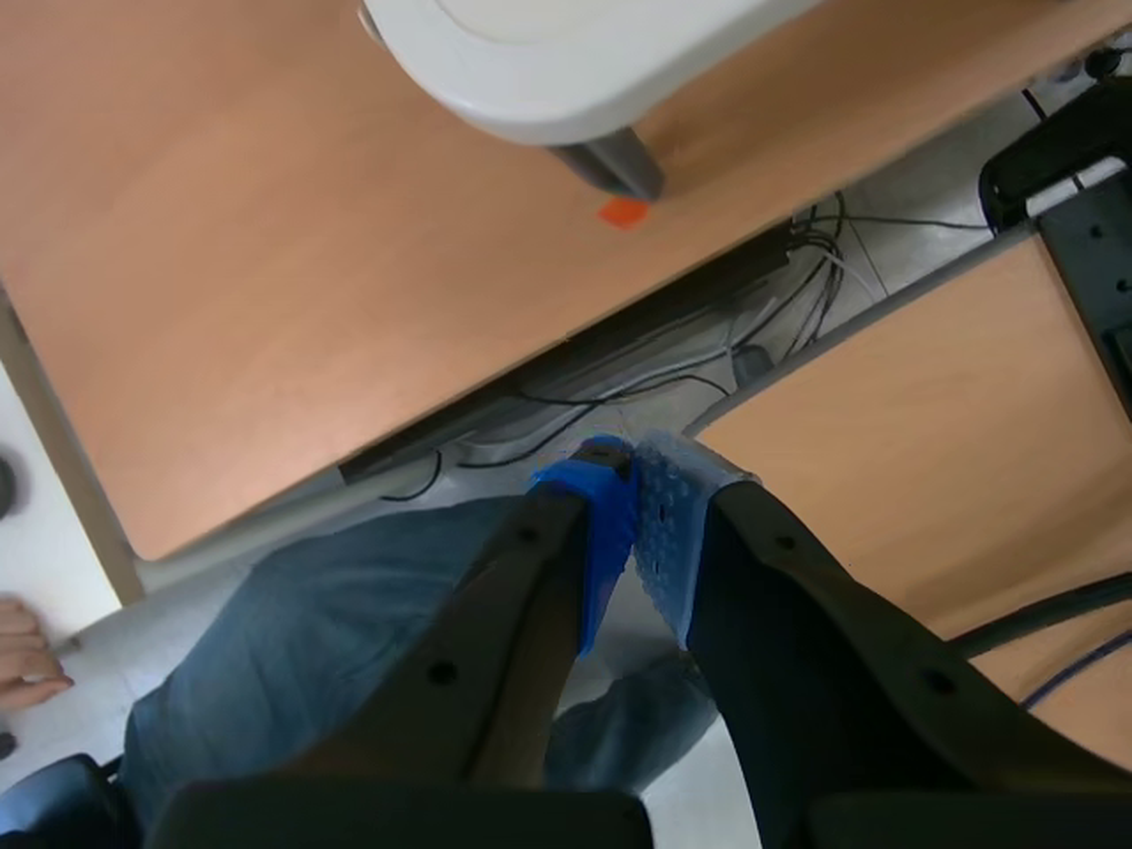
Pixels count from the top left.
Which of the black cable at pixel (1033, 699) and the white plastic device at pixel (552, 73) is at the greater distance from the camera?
the black cable
